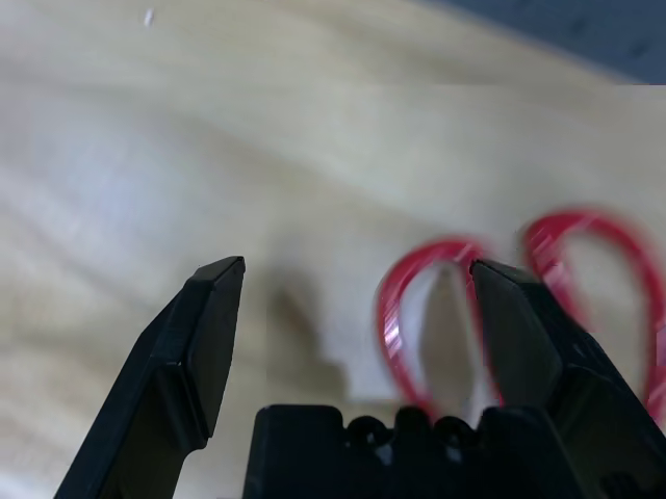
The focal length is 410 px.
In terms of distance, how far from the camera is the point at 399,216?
153 millimetres

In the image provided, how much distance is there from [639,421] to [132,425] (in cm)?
8.2

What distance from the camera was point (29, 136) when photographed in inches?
6.34

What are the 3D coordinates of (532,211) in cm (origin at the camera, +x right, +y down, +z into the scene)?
(7.6, -1.5, 15.3)

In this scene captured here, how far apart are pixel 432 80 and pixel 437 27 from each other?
0.086 feet

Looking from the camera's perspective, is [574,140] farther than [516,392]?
Yes

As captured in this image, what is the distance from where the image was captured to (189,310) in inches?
3.57

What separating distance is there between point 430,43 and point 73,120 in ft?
0.488

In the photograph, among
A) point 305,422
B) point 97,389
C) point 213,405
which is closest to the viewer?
point 305,422

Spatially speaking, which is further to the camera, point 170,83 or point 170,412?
point 170,83

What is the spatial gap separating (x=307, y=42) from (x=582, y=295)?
14.7 centimetres

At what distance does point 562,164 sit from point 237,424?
153 mm

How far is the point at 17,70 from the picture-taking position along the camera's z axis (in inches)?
6.65

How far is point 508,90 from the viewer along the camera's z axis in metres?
0.166

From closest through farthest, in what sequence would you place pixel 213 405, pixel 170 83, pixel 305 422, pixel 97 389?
pixel 305 422
pixel 213 405
pixel 97 389
pixel 170 83

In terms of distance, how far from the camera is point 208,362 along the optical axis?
0.091 metres

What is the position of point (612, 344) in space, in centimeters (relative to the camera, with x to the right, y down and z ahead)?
(9.9, 3.3, 14.1)

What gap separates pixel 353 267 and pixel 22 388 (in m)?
0.118

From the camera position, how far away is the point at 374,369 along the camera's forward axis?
0.455ft

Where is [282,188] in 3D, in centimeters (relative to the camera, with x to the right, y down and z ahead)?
(-1.8, -2.4, 15.6)

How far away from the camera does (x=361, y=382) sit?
0.138 meters

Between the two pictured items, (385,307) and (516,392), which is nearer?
(516,392)

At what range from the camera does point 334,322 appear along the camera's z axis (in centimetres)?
14.3
